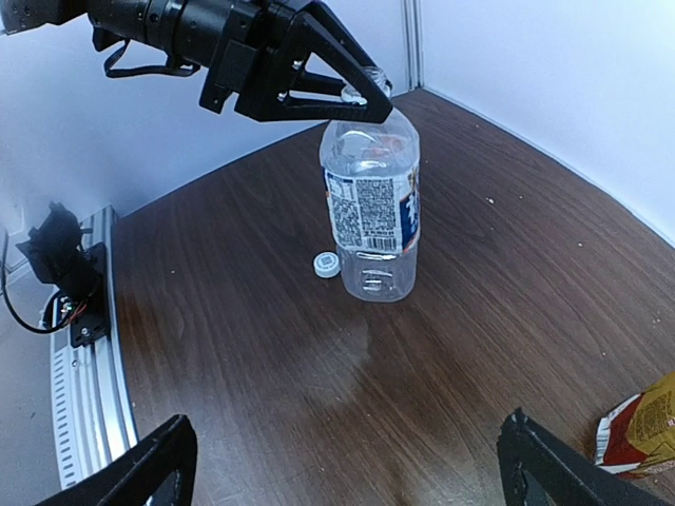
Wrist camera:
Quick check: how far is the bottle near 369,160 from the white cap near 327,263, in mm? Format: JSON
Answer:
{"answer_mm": 213}
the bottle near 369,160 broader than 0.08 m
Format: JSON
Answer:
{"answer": false}
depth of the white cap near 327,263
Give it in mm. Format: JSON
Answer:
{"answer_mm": 415}
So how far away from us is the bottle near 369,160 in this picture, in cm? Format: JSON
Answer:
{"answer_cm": 21.7}
